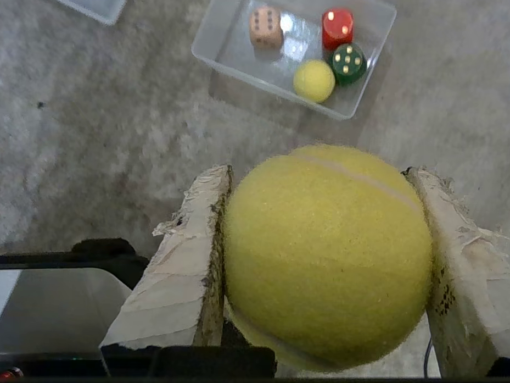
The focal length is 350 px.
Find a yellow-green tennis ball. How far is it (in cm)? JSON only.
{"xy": [313, 77], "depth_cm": 52.7}
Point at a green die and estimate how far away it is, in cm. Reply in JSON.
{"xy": [347, 64], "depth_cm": 53.0}
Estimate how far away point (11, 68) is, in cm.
62.0
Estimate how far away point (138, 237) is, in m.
0.609
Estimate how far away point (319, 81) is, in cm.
52.8
